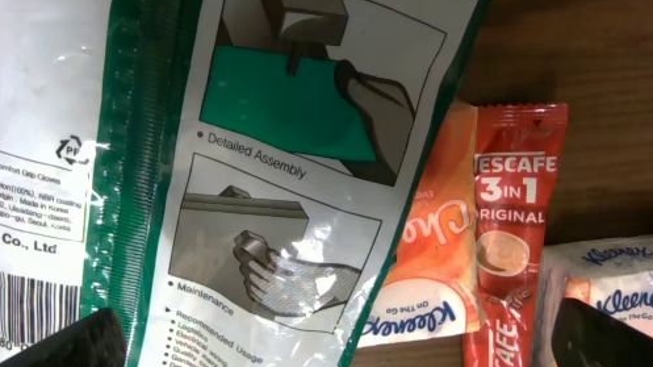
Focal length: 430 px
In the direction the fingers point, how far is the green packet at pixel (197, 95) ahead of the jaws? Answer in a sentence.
Counting only the direction the gripper points, the green packet at pixel (197, 95) is ahead of the jaw tips by 2.9 centimeters.

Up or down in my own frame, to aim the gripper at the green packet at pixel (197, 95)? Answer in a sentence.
In the gripper frame, pointing straight at the green packet at pixel (197, 95) requires the gripper to move up.

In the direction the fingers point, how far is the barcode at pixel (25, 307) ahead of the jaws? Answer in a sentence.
Counting only the direction the gripper points, the barcode at pixel (25, 307) is ahead of the jaw tips by 2.9 centimeters.

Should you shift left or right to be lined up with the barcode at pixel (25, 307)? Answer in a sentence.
To center on the barcode at pixel (25, 307), the arm must translate left.

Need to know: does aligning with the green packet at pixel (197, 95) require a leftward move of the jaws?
yes

